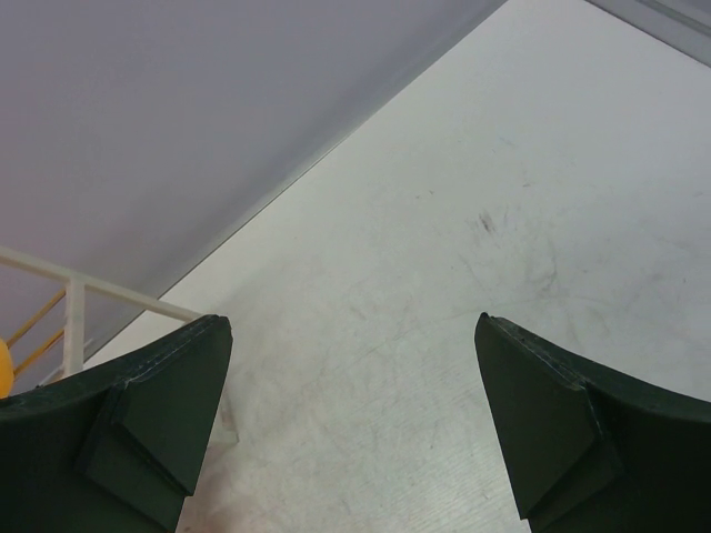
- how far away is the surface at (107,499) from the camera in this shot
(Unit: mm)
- 81 mm
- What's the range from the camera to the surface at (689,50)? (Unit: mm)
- 398 mm
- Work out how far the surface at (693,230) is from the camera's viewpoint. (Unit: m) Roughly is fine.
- 0.34 m
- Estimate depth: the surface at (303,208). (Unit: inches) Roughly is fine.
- 24 in
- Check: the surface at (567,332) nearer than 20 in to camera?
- yes
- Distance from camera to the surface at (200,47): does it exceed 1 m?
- no
